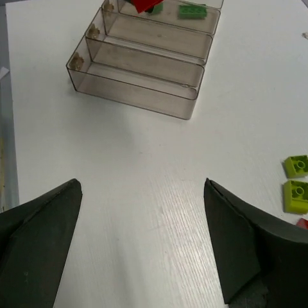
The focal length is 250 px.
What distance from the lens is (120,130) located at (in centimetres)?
44.7

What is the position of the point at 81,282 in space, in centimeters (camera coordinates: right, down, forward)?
(-10.0, 17.7, 34.1)

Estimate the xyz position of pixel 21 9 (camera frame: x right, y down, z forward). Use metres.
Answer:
(-0.303, -0.330, 0.572)

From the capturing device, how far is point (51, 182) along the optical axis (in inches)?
15.79

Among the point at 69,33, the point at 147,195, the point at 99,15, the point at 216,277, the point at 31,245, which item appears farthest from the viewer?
the point at 69,33

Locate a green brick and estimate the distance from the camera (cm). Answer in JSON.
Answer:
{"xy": [191, 9], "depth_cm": 57.2}

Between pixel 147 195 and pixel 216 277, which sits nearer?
pixel 216 277

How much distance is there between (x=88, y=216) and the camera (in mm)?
380

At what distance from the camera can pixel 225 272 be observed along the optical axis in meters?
0.106

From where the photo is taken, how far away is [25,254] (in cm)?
8.4

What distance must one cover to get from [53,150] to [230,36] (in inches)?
17.65

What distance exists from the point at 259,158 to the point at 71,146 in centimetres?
32.5

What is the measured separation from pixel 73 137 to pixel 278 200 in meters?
0.358

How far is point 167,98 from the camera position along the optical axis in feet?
1.378

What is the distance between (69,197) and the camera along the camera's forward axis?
127 millimetres

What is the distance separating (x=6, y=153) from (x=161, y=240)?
29.9cm

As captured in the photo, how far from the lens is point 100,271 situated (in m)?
0.348

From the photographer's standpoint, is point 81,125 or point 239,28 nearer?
point 81,125
